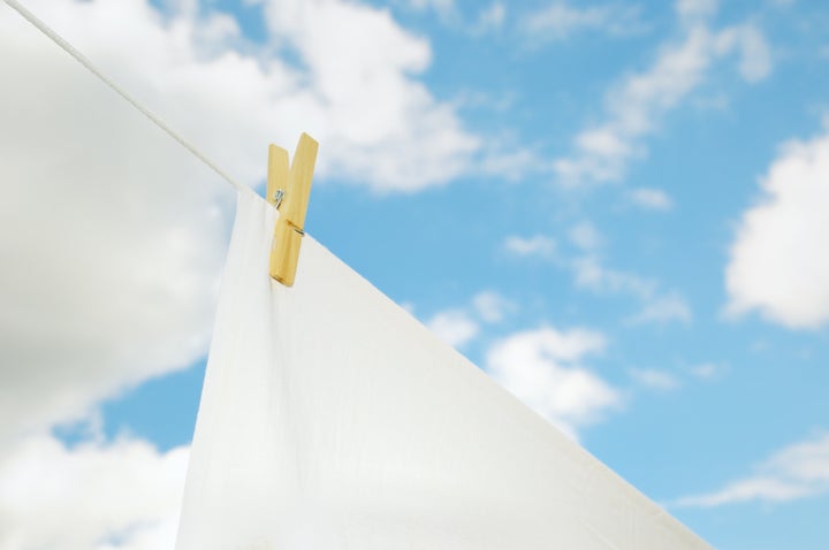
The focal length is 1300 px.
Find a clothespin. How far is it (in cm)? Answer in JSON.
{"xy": [289, 204], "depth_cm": 61.1}
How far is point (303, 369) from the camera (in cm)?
59.6
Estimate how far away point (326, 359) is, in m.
0.602
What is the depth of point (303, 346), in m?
0.600
